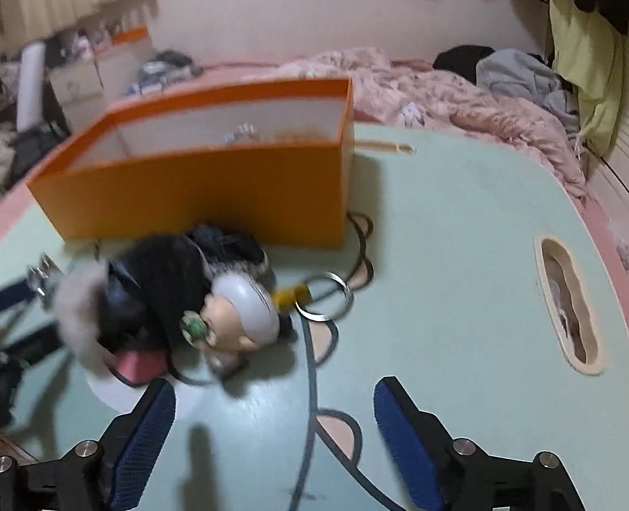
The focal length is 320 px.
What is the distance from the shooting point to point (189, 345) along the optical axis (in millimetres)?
151

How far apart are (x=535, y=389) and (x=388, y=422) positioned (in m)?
0.09

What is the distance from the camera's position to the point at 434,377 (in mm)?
135

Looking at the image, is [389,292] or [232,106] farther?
[232,106]

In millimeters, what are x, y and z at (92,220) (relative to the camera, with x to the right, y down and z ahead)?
(-166, -32, 201)

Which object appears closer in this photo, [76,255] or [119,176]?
[119,176]

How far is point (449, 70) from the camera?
3.329 ft

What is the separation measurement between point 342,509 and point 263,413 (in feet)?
0.18

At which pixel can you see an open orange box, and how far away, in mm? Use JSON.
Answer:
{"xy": [202, 193], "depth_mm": 176}

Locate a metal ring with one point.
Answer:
(327, 295)

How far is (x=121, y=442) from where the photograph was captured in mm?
61

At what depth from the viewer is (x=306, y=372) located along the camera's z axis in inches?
5.51

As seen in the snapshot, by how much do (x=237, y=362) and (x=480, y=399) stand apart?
0.12 m

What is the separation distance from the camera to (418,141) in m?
0.29

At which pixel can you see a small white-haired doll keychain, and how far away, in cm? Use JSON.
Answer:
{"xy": [243, 316], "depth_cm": 12.8}

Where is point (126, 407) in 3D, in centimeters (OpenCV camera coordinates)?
(-9.1, 7.3, 12.5)

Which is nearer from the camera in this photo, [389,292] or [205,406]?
[205,406]

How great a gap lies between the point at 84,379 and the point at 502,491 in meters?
0.19

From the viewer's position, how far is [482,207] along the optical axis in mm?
222

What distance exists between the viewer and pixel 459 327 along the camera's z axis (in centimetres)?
15.3
